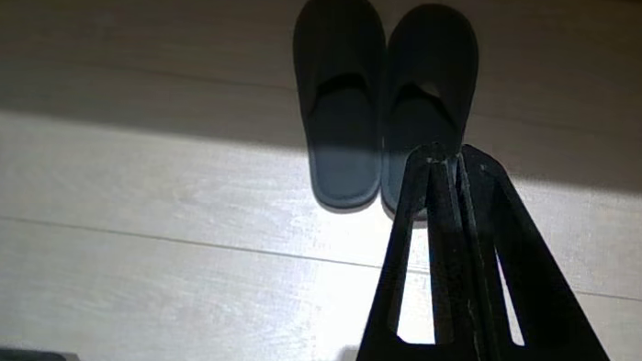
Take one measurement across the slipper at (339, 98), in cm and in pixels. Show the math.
True span ≈ 8.9 cm
Edges: (299, 98), (377, 98)
Apparent span = 377 - 299 = 78 px
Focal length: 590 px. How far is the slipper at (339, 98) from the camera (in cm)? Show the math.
Distance = focal length · true span / apparent span = 590 · 8.9 / 78 = 67.3 cm
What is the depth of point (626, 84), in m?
0.728
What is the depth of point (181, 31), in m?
0.713
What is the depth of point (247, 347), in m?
0.613
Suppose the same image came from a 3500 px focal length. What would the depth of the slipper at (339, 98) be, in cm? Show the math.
Distance = focal length · true span / apparent span = 3500 · 8.9 / 78 = 399.4 cm
